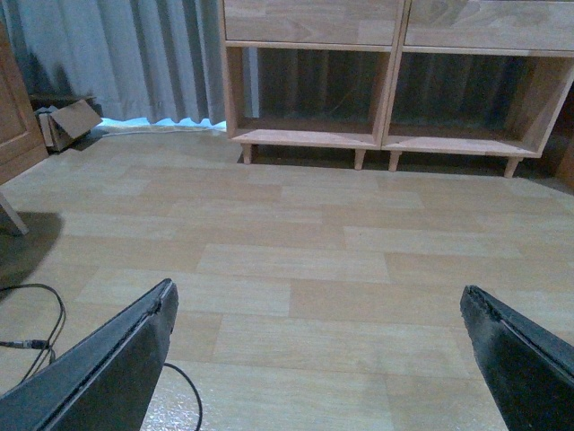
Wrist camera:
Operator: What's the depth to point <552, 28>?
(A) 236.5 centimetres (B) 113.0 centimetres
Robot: B
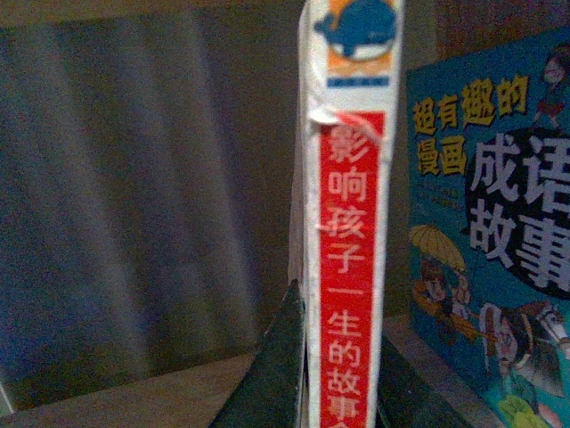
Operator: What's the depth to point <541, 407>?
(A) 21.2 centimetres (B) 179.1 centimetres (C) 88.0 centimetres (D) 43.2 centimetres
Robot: A
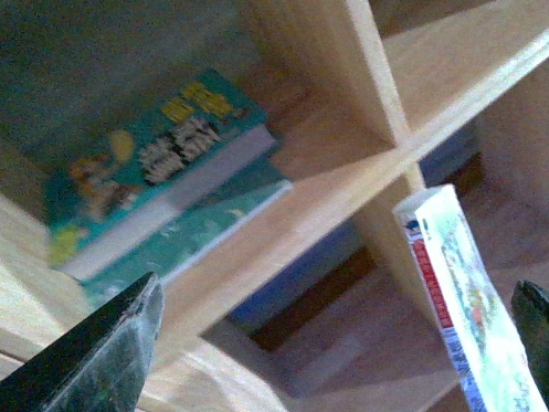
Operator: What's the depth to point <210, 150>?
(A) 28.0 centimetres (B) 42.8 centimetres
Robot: B
